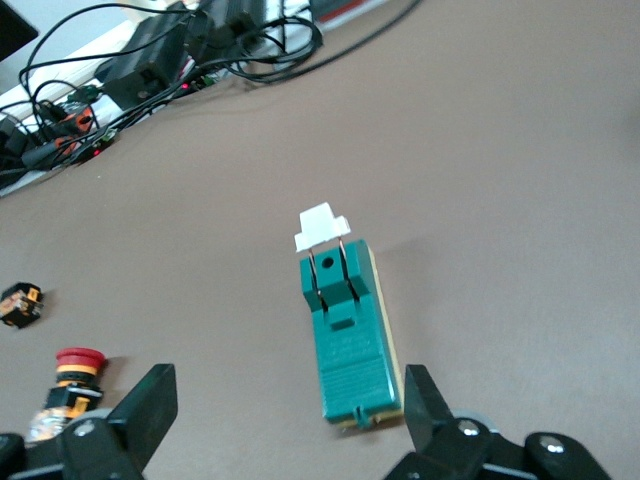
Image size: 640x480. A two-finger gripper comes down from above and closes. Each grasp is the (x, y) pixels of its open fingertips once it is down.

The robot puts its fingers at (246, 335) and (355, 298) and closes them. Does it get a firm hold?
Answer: No

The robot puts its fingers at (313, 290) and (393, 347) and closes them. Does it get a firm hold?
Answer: No

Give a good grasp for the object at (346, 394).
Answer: [[305, 331], [397, 303]]

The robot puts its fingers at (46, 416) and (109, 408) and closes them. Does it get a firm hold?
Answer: Yes

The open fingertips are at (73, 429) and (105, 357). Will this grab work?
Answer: No

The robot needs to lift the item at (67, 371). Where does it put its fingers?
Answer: [[65, 449], [111, 342]]

